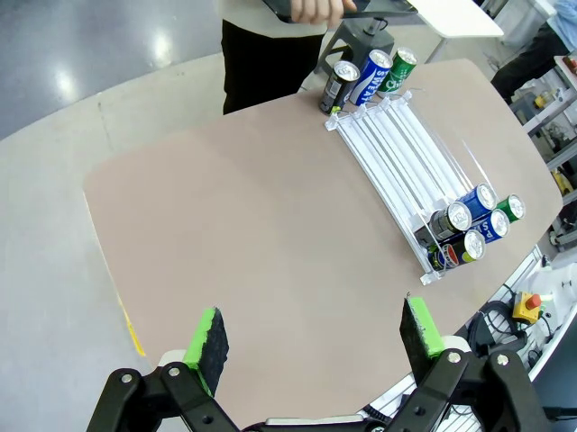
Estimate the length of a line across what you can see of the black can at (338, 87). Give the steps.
Real size ~ 4.7 cm
Edge pixels: (327, 82), (349, 93)
Apparent size = sqrt((349 - 327)**2 + (93 - 82)**2) = 25 px
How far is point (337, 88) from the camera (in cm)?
58.9
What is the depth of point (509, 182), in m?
0.74
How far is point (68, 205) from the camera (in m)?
1.29
